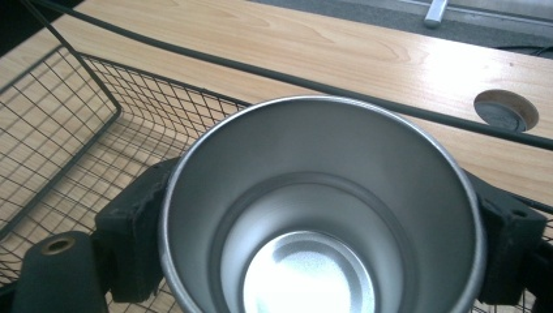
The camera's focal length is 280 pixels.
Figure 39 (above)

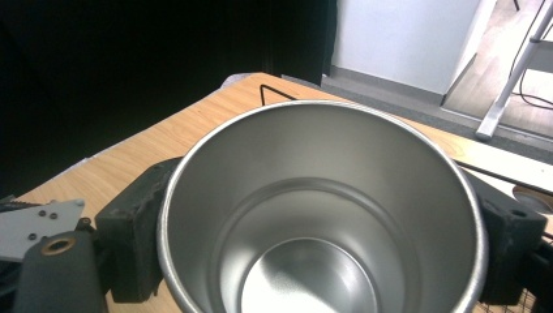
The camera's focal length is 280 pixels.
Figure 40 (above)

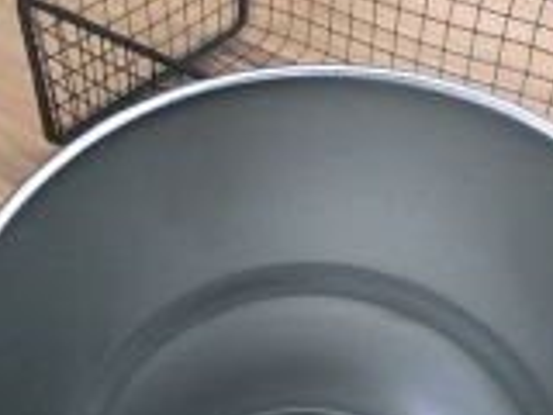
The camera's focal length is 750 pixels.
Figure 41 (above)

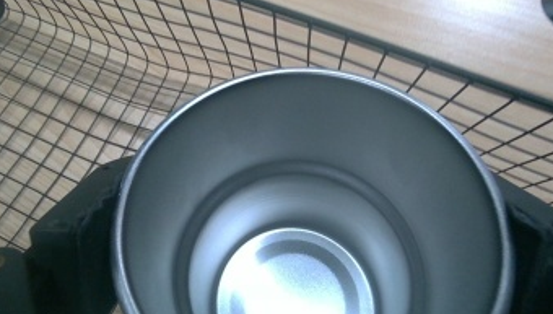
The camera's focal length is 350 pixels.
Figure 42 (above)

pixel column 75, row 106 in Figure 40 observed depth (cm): 102.6
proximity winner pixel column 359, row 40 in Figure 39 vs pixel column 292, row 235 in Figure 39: pixel column 292, row 235 in Figure 39
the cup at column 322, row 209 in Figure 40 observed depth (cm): 11.4
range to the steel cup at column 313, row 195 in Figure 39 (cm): 11.3
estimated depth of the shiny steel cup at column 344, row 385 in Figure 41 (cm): 11.5
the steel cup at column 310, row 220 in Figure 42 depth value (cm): 11.6
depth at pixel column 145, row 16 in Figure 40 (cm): 110.0
